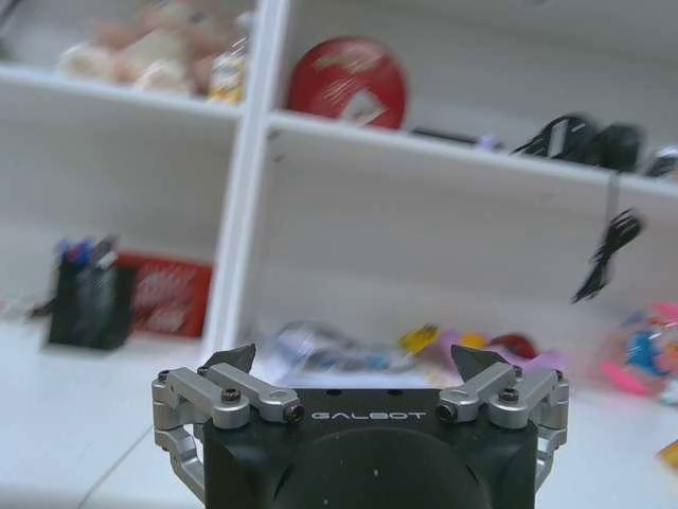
[request] Distance of the point at x=110, y=403 from the lens?
[reply] About 36 centimeters
[request] Is the separation between the point at x=513, y=242 and the camera under 50 centimeters? Write 1 for yes and 0 for no.
[reply] 0
[request] What's the distance to the point at x=20, y=493 from the camera position?
[reply] About 23 centimeters
[request] Depth to the point at x=608, y=333, please.
[reply] About 85 centimeters
[request] How far does the point at x=502, y=20 lie from the point of view of this shot?
[reply] About 80 centimeters
